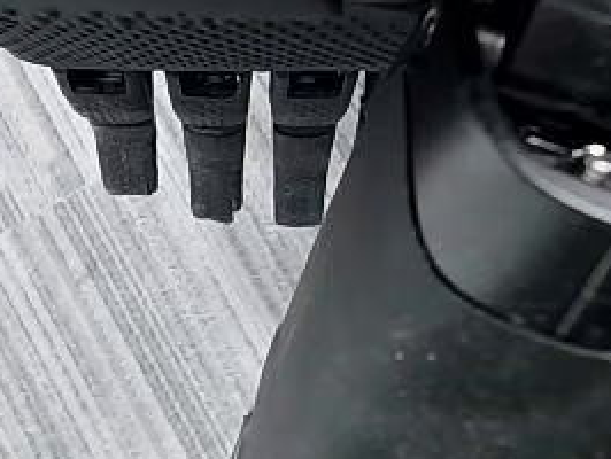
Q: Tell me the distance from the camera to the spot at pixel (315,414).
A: 8.4 cm.
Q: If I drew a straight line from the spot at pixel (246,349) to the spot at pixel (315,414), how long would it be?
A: Somewhere around 51.2 cm.
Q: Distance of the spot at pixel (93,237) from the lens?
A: Depth: 59.8 cm.
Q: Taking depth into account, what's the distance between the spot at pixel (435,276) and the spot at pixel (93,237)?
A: Just about 56.9 cm.
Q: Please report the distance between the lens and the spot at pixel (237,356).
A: Depth: 58.7 cm.
